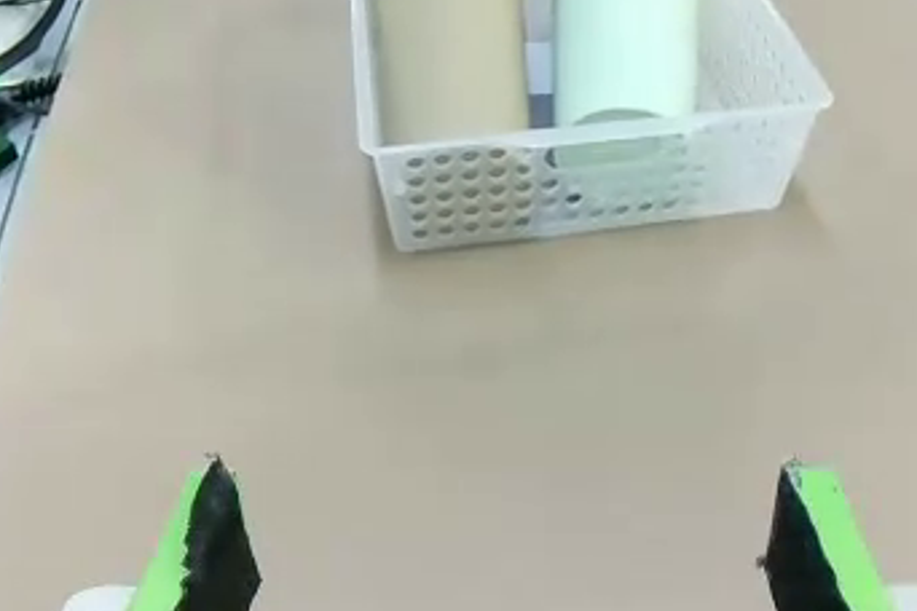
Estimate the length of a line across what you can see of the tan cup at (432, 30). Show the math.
True size ≈ 7.3 cm
Edges: (374, 34), (522, 26)
Apparent size = √((522 − 374)² + (34 − 26)²) = 148 px
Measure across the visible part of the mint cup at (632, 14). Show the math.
True size ≈ 7.3 cm
Edges: (553, 14), (698, 14)
Apparent size = 698 − 553 = 145 px
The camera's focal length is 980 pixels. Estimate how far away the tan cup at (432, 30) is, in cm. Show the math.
Distance from the camera = focal length × true size ÷ apparent size = 980 × 7.3 ÷ 148 = 48.3 cm
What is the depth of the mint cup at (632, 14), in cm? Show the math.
Distance from the camera = focal length × true size ÷ apparent size = 980 × 7.3 ÷ 145 = 49.3 cm
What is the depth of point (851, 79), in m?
0.56
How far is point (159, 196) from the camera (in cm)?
48.9
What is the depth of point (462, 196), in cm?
42.7
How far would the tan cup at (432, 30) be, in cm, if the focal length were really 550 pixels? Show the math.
Distance from the camera = focal length × true size ÷ apparent size = 550 × 7.3 ÷ 148 = 27.1 cm
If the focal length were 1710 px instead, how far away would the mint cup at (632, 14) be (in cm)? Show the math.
Distance from the camera = focal length × true size ÷ apparent size = 1710 × 7.3 ÷ 145 = 86.1 cm
